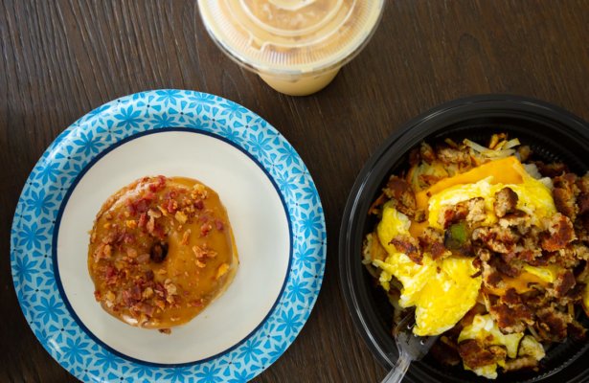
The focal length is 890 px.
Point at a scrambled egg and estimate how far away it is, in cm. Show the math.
Pixel: (427, 280)
Endpoints: (378, 224), (460, 319)
Apparent size = √((460 − 378)² + (319 − 224)²) = 125 px
True size ≈ 7.8 cm
Distance from the camera = focal length × true size / apparent size = 890 × 7.8 / 125 = 55.5 cm
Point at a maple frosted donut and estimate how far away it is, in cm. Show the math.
Pixel: (161, 252)
Endpoints: (117, 317), (207, 187)
Apparent size = √((207 − 117)² + (317 − 187)²) = 158 px
True size ≈ 10.2 cm
Distance from the camera = focal length × true size / apparent size = 890 × 10.2 / 158 = 57.5 cm
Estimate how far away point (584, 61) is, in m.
0.597
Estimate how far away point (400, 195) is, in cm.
56.4
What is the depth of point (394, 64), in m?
0.598
